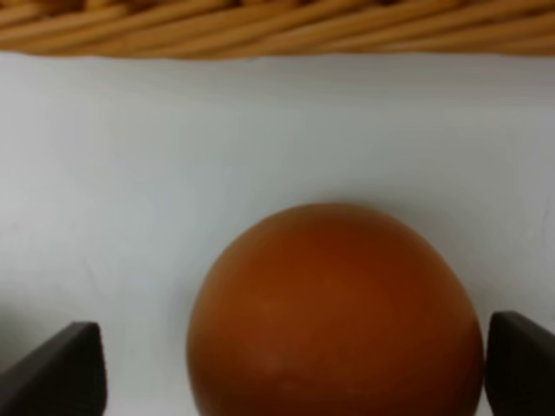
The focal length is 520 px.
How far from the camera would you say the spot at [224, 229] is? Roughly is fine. 16 centimetres
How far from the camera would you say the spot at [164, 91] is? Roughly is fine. 17 centimetres
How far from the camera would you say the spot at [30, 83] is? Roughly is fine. 17 centimetres
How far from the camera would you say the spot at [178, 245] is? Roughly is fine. 16 centimetres
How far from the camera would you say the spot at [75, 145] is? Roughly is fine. 17 centimetres
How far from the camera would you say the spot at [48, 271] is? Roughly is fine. 17 centimetres
